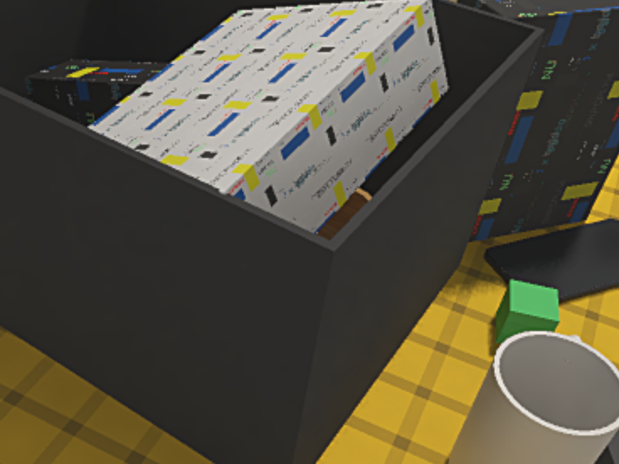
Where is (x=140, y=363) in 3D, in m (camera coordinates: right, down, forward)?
(-0.110, 0.085, 0.458)

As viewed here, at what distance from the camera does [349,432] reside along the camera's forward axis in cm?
50.9

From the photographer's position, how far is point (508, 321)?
0.582 meters

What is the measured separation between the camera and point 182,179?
34.7cm

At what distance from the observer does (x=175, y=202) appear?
0.358 m

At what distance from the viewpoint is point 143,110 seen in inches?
17.88

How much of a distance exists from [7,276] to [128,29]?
0.330 metres

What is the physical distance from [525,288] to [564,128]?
0.480 feet

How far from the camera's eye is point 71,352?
50.1cm

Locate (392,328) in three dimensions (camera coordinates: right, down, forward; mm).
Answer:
(59, 69, 518)

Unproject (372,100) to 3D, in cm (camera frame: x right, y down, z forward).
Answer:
(3.5, -7.4, 42.3)

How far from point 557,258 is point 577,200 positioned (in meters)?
0.071

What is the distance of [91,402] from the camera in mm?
499

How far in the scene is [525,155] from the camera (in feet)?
2.122

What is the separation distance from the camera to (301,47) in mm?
452

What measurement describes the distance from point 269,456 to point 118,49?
0.481m

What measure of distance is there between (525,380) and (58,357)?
0.330 metres
